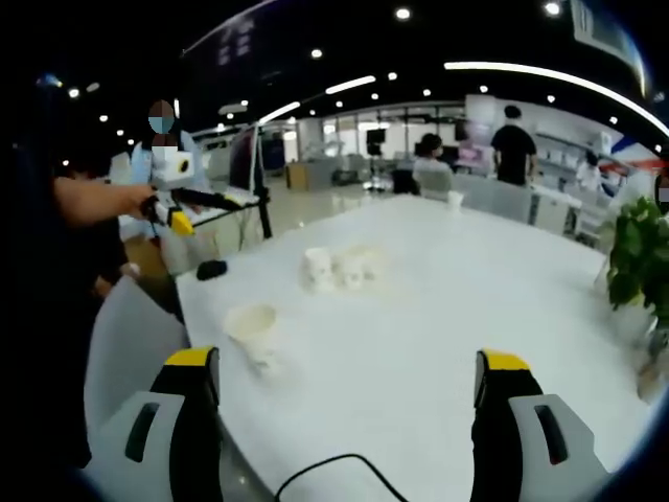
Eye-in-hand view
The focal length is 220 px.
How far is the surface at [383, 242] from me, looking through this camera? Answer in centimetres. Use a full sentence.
From the viewpoint of this photo, the surface at [383, 242] is 68.7 cm away.

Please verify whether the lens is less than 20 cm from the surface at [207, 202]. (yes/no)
no

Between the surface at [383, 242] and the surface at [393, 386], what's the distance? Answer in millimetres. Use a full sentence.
Between the surface at [383, 242] and the surface at [393, 386], the distance is 480 mm.

